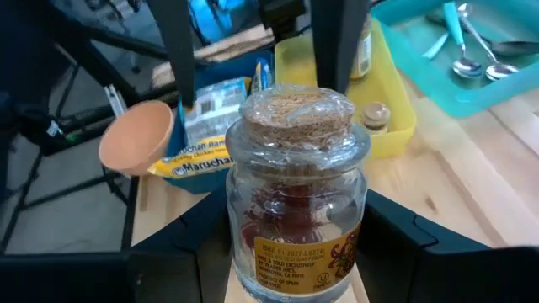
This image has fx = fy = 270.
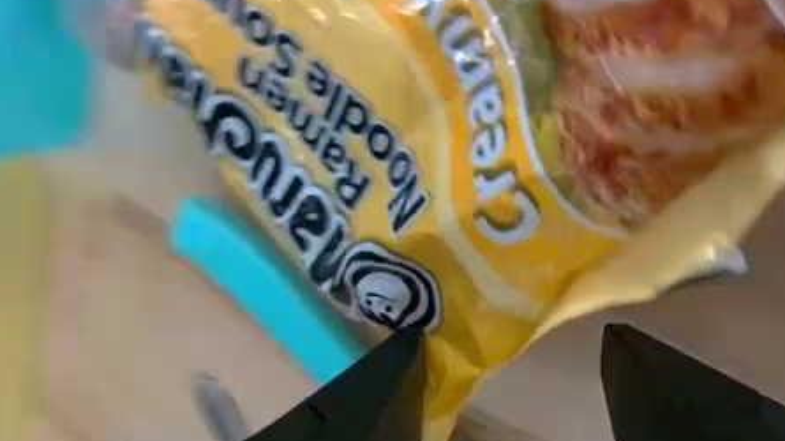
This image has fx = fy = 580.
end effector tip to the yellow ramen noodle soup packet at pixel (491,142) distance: 4.1 cm.
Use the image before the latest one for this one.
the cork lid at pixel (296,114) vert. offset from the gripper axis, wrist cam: 4.1 cm up.
